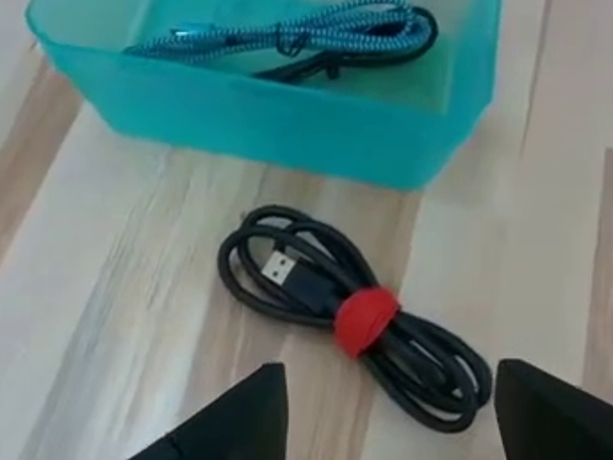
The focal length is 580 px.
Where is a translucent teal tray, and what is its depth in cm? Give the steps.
Pixel: (371, 127)
Edge pixels: (66, 74), (492, 74)
Apparent size = 492 - 66 = 426 px
Real size ≈ 17.5 cm
Distance = focal length × real size / apparent size = 580 × 17.5 / 426 = 23.8 cm
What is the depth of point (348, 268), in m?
0.247
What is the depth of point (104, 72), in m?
0.233
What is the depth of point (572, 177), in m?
0.289
